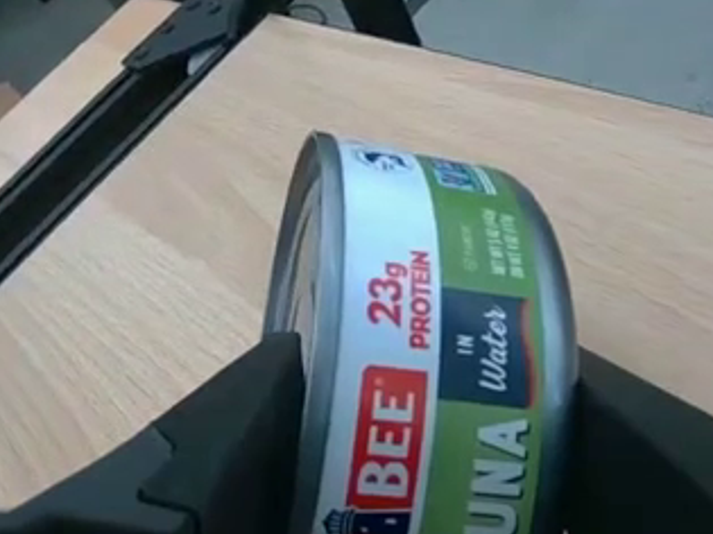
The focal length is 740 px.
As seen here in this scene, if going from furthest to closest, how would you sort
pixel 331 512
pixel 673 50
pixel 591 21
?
1. pixel 591 21
2. pixel 673 50
3. pixel 331 512

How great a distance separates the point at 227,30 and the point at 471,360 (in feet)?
0.953

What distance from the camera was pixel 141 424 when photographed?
0.195m

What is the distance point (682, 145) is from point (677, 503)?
0.399 feet

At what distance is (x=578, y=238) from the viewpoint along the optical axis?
0.553 ft

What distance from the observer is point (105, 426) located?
0.657ft

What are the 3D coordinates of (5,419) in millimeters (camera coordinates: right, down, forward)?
(-104, 45, 219)

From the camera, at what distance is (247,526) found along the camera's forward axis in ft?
0.243

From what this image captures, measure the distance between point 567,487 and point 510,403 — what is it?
13 mm

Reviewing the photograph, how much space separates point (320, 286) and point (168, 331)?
5.24 inches

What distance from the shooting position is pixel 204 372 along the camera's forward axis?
196 millimetres

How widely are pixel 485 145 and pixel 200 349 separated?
95 mm

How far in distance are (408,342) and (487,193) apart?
2.7 cm

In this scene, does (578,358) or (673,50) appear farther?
(673,50)

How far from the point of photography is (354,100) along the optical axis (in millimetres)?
236

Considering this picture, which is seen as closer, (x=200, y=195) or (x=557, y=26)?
(x=200, y=195)

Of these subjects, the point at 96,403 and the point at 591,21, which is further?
the point at 591,21

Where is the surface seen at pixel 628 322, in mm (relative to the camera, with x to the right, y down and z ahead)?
(56, 11, 152)

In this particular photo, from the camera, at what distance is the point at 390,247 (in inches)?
3.59

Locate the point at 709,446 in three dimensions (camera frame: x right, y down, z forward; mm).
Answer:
(34, 17, 72)

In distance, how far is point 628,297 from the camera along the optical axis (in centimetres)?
15.5

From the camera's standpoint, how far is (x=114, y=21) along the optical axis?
0.457 meters

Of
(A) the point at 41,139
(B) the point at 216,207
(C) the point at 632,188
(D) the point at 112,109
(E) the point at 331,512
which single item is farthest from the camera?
(A) the point at 41,139
